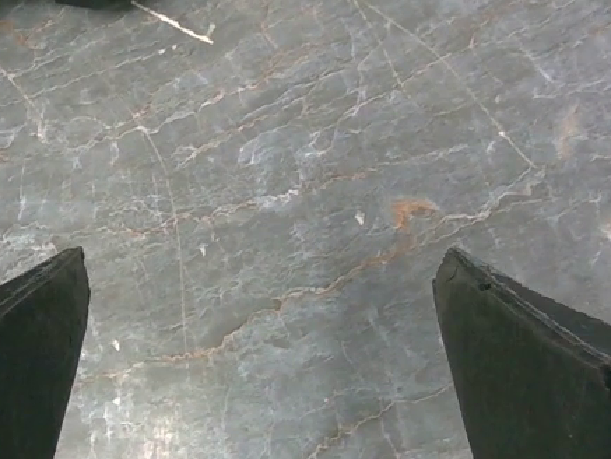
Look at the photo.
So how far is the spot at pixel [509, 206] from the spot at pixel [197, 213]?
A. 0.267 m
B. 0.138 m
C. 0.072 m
B.
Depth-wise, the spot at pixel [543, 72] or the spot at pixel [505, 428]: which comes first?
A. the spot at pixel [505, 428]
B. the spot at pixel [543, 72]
A.
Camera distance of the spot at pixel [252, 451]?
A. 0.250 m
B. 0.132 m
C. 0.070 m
A.
